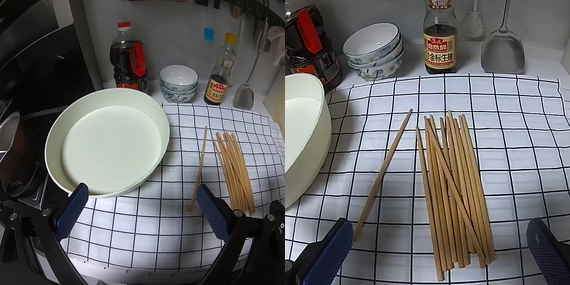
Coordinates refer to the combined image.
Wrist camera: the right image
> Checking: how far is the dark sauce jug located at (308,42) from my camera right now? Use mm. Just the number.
343
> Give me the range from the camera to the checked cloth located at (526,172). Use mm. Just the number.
300
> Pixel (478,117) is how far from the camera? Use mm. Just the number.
366
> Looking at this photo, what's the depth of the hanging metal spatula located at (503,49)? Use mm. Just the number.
384
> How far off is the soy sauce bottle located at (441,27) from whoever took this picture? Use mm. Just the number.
358
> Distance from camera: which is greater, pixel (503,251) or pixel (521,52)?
pixel (521,52)
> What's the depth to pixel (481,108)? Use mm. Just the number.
377
